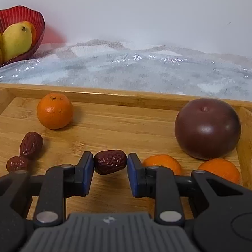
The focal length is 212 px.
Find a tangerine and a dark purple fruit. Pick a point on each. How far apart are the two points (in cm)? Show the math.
Tangerine: pixel (54, 111), depth ≈ 22.2 cm
Dark purple fruit: pixel (207, 132), depth ≈ 16.8 cm
Gap across the image ≈ 14.4 cm
Depth gap = 22.2 - 16.8 = 5.4 cm
Distance = √(gap across the image² + depth gap²) = √(14.4² + 5.4²) = 15.4 cm
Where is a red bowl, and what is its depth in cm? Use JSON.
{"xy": [9, 16], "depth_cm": 51.0}
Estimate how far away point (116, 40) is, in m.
0.565
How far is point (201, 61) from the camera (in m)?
0.394
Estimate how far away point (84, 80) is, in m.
0.349
